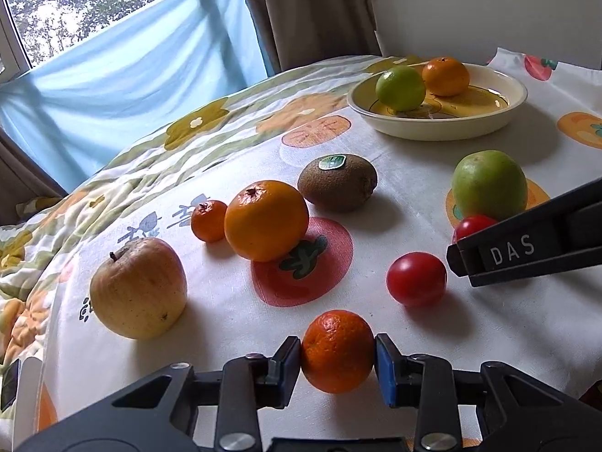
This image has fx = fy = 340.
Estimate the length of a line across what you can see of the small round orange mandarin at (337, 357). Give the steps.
True span: about 3.8 cm
Opposite edges: (337, 309), (337, 394)
Span in pixels = 394 - 309 = 85 px
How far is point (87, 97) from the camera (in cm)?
110.8
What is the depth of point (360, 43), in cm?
138.8
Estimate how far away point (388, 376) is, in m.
0.111
